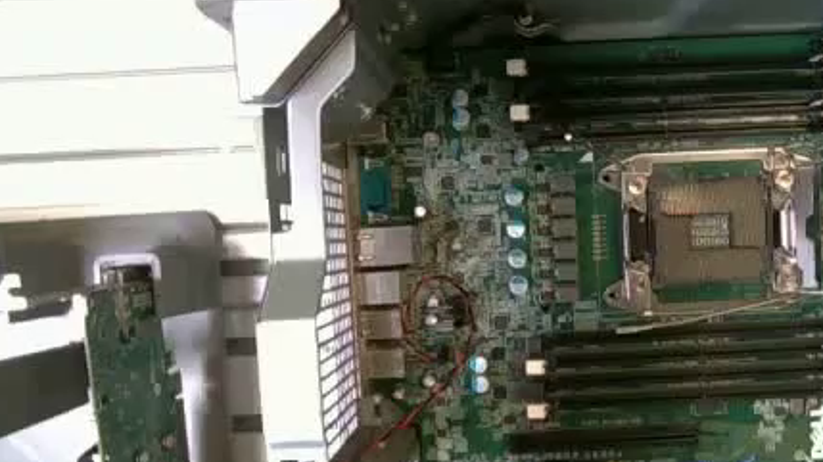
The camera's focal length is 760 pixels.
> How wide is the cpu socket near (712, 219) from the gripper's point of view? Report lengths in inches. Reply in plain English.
A gripper closing on the cpu socket near (712, 219) needs an opening of about 3.3 in.
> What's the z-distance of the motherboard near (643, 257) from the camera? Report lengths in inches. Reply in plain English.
From where the picture was taken, the motherboard near (643, 257) is about 14.0 in away.
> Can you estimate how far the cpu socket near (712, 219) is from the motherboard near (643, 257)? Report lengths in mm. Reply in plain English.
distance from the motherboard near (643, 257) to the cpu socket near (712, 219) is roughly 37 mm
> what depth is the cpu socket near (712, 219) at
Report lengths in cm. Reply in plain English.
From the lens, the cpu socket near (712, 219) is about 35.5 cm away.
